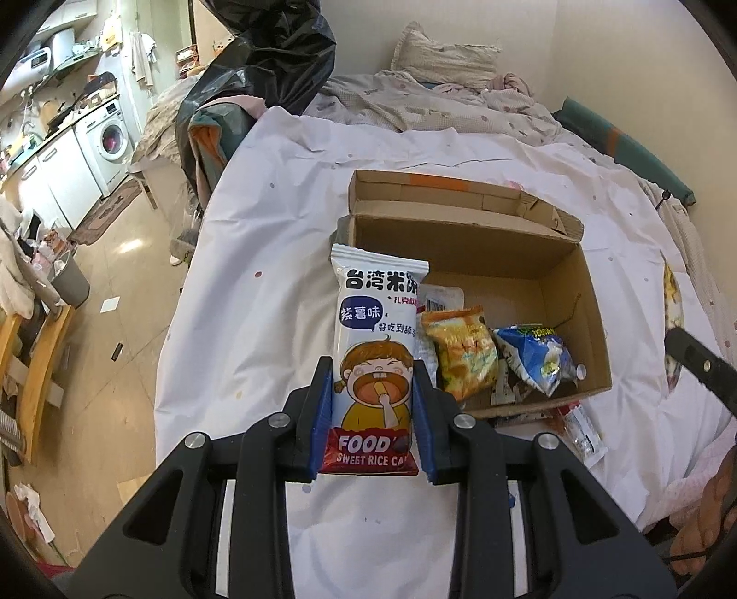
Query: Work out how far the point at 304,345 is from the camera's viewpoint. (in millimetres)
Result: Around 327 mm.
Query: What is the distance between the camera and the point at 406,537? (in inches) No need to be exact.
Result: Around 8 in.
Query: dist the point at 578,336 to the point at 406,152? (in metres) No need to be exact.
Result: Around 0.60 m.
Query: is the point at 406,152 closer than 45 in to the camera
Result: Yes.
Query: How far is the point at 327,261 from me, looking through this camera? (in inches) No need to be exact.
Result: Around 16 in.
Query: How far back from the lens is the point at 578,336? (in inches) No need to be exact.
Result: Around 11 in.
